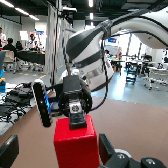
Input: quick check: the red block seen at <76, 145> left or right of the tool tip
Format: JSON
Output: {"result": "right"}
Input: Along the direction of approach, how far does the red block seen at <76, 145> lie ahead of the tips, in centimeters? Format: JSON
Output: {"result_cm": 1.7}
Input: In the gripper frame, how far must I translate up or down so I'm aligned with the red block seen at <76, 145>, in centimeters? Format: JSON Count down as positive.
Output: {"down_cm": 2.0}
